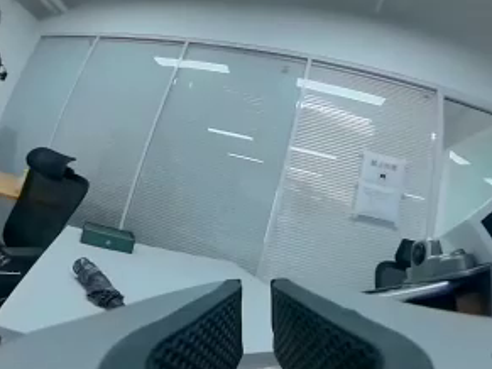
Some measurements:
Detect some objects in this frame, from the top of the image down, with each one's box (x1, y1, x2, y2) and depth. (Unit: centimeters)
- white paper sign: [353, 152, 407, 227], 160.4 cm
- dark green box: [81, 222, 135, 254], 96.8 cm
- black office chair: [374, 239, 416, 289], 119.6 cm

